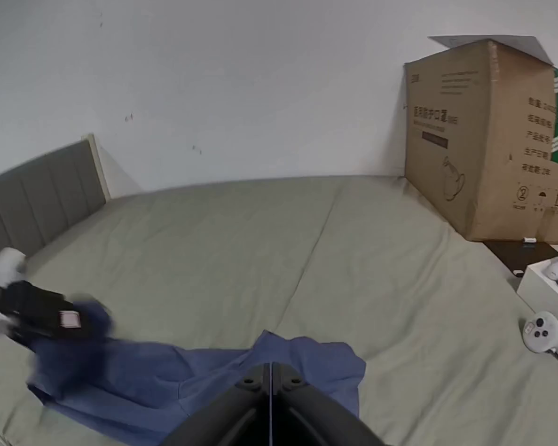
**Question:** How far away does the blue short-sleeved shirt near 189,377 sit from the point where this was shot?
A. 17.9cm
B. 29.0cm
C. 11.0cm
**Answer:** B

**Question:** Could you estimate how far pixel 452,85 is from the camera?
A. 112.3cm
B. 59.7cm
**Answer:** B

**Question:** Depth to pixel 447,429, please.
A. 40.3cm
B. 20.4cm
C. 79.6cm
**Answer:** B

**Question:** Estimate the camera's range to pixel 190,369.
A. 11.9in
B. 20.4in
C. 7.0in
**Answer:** A

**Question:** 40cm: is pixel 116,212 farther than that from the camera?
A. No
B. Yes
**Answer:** B

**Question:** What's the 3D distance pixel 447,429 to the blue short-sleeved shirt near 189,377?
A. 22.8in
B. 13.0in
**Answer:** B

